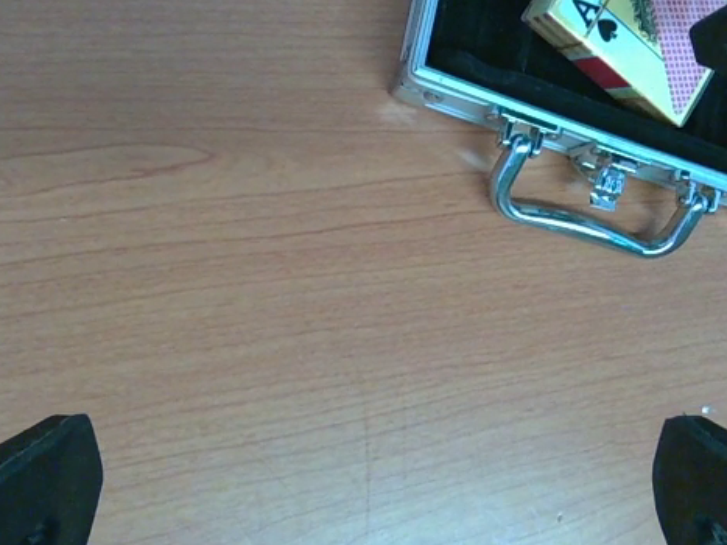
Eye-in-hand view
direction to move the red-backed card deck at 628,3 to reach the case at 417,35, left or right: left
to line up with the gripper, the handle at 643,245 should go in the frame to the left.
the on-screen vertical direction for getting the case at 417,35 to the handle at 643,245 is down
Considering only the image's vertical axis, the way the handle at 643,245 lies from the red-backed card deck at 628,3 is down.
